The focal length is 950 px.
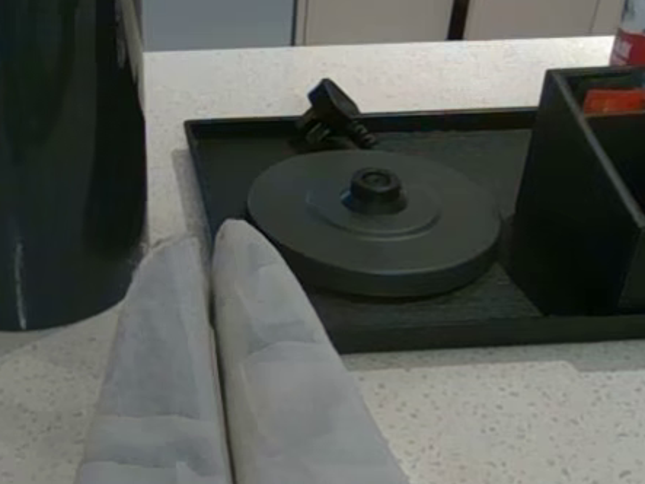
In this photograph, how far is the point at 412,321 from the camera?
49.8 cm

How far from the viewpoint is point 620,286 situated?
0.495 meters

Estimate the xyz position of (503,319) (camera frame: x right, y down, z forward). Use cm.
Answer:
(8.4, 3.9, 48.3)

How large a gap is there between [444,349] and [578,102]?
16.0cm

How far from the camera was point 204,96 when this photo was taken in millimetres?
724

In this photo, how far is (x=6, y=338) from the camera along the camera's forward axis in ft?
1.489

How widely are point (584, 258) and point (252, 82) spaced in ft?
1.070

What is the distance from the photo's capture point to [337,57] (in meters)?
0.810

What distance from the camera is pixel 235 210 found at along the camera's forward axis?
1.891ft

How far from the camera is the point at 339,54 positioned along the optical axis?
2.682ft

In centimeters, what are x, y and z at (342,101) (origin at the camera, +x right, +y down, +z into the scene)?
(1.0, -9.1, 64.8)

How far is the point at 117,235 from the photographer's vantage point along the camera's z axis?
472mm

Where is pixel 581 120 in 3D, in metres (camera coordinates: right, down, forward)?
(0.129, -0.061, 0.531)

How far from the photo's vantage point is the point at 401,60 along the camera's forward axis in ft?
2.661
